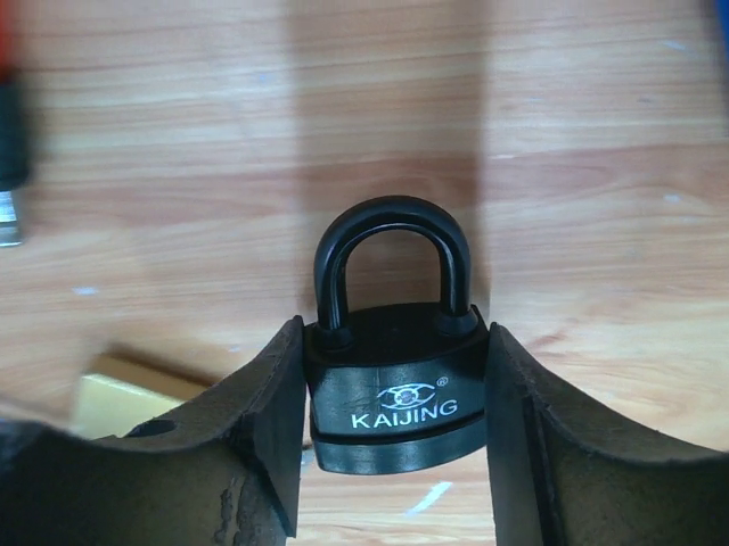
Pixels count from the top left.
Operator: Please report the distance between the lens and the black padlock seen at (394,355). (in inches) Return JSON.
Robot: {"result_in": 5.0}
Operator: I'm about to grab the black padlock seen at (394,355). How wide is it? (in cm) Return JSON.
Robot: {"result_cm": 4.9}
